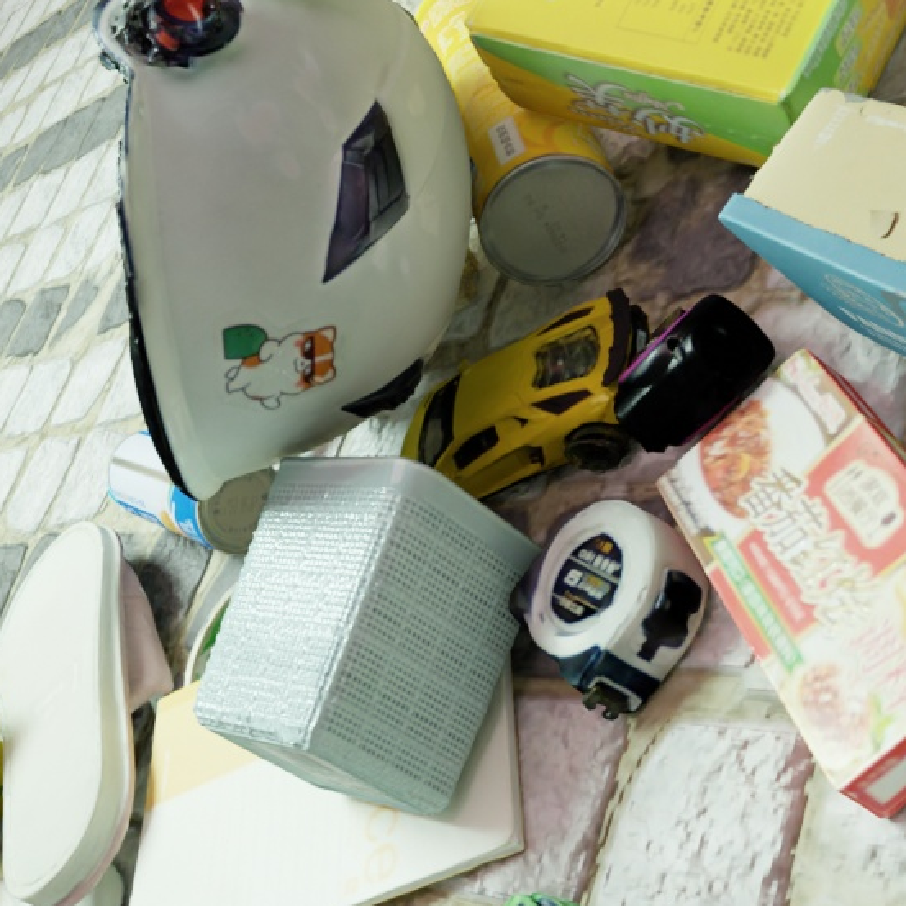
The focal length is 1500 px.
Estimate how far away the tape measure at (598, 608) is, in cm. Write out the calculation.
Edges: (555, 662), (681, 536)
Physical span ≈ 6.5 cm
Apparent span = √((681 - 555)² + (662 - 536)²) = 178 px
Depth = focal length × physical span / apparent span = 1500 × 6.5 / 178 = 54.8 cm
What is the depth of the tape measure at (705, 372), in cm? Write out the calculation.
Edges: (624, 433), (753, 319)
Physical span ≈ 6.4 cm
Apparent span = √((753 - 624)² + (433 - 319)²) = 172 px
Depth = focal length × physical span / apparent span = 1500 × 6.4 / 172 = 55.8 cm
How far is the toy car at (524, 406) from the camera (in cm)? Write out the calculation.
Edges: (399, 453), (646, 319)
Physical span ≈ 12.2 cm
Apparent span = √((646 - 399)² + (453 - 319)²) = 281 px
Depth = focal length × physical span / apparent span = 1500 × 12.2 / 281 = 65.1 cm
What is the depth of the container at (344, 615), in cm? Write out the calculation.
Edges: (430, 468), (310, 784)
Physical span ≈ 13.1 cm
Apparent span = √((430 - 310)² + (784 - 468)²) = 338 px
Depth = focal length × physical span / apparent span = 1500 × 13.1 / 338 = 58.1 cm
